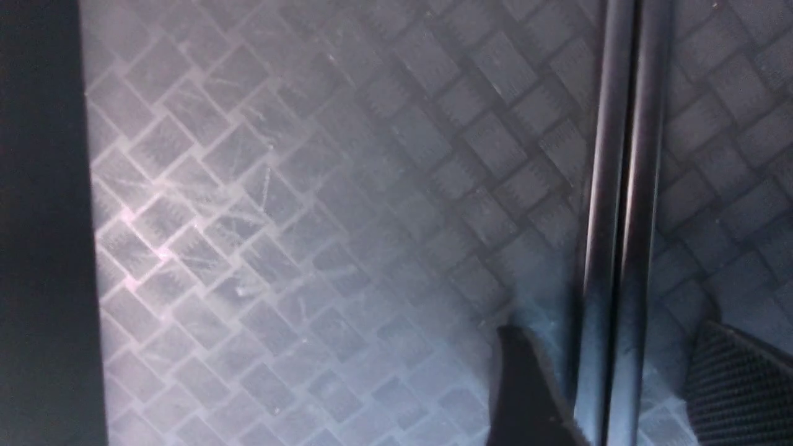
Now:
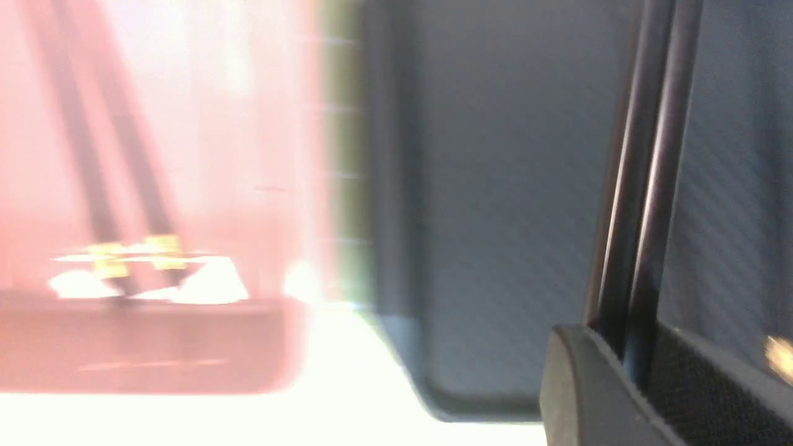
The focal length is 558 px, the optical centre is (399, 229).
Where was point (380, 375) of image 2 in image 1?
out of view
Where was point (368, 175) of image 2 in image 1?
out of view
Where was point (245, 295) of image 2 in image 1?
out of view
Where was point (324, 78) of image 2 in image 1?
out of view
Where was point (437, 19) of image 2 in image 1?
out of view
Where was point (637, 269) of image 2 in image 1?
moved
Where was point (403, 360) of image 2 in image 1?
out of view
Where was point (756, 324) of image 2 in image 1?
out of view
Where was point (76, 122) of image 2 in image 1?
out of view
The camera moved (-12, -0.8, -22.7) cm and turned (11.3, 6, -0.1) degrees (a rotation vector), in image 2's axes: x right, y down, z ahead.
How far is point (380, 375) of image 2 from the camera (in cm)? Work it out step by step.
Match in image 1: out of view, so can't triangulate
Estimated depth ≈ 34.6 cm
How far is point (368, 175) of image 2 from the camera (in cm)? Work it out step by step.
Match in image 1: out of view, so can't triangulate
Estimated depth ≈ 33.8 cm
